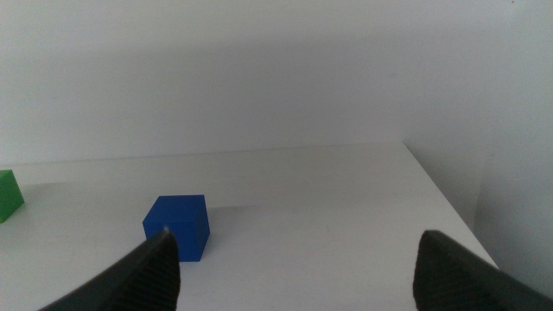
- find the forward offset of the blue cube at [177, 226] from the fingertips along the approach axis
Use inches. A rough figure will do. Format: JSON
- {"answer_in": 9}
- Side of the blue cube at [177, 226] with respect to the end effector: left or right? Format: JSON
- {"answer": "left"}
